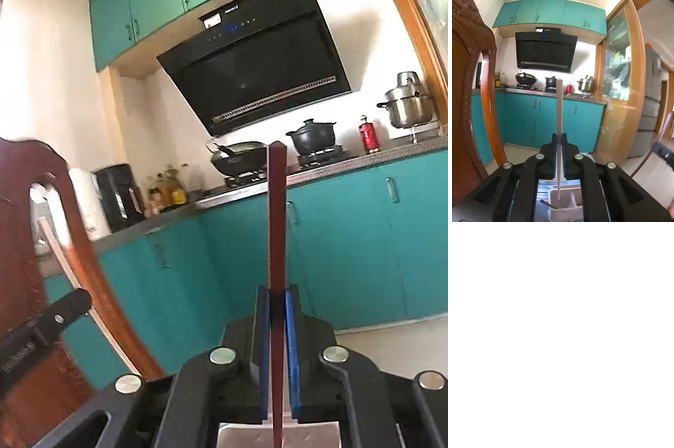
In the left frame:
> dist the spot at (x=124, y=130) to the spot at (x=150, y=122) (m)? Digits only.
0.341
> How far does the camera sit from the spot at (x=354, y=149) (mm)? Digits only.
1514
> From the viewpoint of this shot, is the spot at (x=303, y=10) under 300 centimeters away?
Yes
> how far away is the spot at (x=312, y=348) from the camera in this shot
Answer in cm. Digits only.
8.3
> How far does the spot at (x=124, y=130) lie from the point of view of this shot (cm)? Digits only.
171.9
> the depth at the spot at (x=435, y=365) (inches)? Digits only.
33.5
